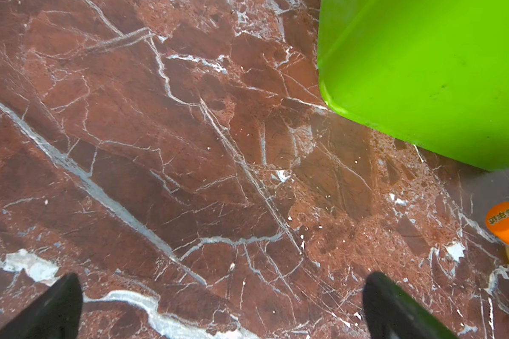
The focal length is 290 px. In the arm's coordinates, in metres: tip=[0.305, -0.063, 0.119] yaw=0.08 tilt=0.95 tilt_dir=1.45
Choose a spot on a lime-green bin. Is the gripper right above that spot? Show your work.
Lime-green bin: at (475, 32)
Going straight down, the gripper lands at: (175, 286)
Gap right in the picture: about 0.156 m
Gap up in the picture: about 0.127 m
Picture right, in the arm's axes = (cos(yaw), sin(yaw)) = (cos(0.08), sin(0.08)) = (0.997, 0.080)
Picture up, in the arm's axes = (-sin(yaw), cos(yaw)) = (-0.080, 0.997)
Move = gap right * picture right + gap up * picture up = 0.156 * (0.997, 0.080) + 0.127 * (-0.080, 0.997) = (0.145, 0.139) m
New position = tip + move = (0.305, -0.063) + (0.145, 0.139) = (0.450, 0.076) m
Distance to move = sqrt(0.145^2 + 0.139^2) = 0.201 m
Lined up (within 0.02 m)? 0.201 >= 0.02, so no
